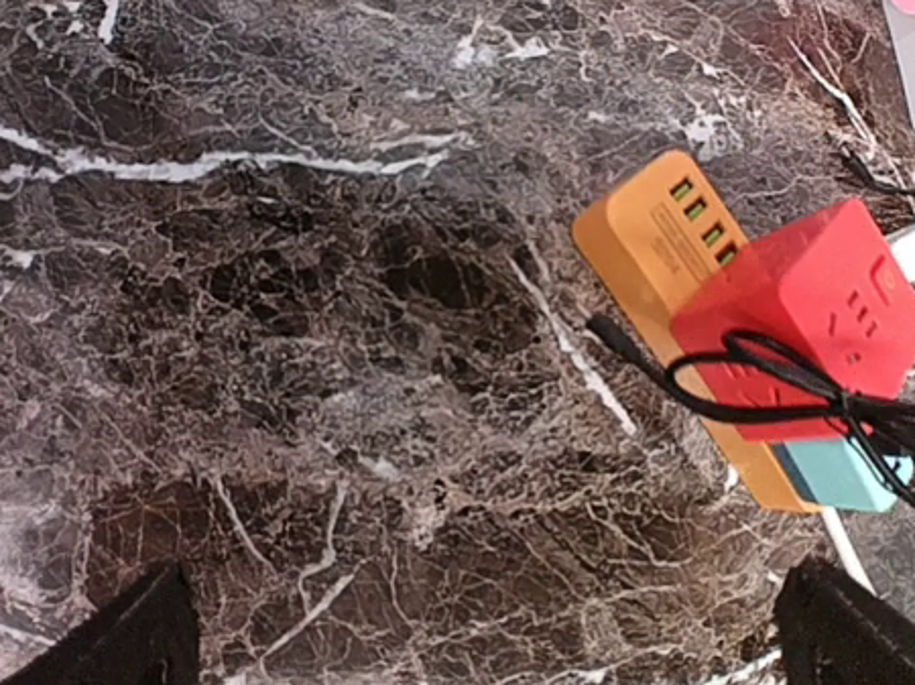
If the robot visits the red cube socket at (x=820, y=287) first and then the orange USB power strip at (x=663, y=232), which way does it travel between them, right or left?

left

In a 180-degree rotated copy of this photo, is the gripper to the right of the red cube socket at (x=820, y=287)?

yes

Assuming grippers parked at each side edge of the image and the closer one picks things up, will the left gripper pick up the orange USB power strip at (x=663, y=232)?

no

